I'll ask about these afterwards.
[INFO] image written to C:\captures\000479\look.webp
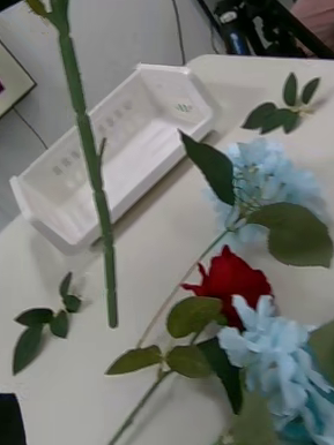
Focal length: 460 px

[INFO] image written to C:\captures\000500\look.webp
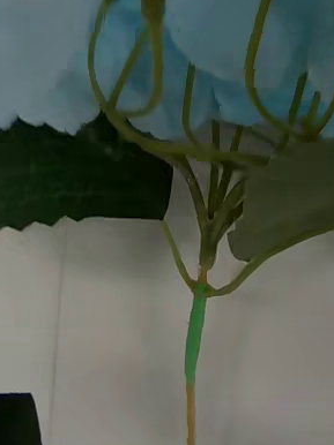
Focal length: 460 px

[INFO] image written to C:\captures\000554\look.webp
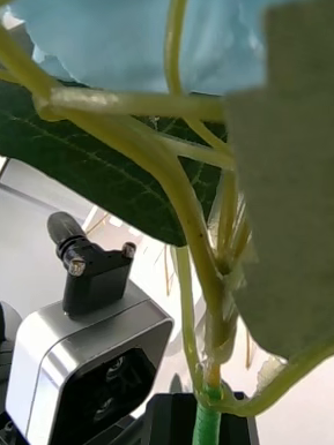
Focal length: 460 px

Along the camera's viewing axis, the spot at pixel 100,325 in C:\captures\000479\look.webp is 625 millimeters out.
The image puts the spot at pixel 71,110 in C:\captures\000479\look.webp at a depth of 2529 millimeters.
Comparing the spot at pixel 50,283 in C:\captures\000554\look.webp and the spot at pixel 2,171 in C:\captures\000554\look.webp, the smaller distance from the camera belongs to the spot at pixel 2,171 in C:\captures\000554\look.webp.
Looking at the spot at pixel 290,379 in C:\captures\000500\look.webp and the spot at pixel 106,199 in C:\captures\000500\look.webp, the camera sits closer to the spot at pixel 106,199 in C:\captures\000500\look.webp.
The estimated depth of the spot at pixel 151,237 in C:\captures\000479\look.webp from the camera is 694 millimeters.
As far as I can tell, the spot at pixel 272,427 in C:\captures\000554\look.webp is 471 millimeters from the camera.
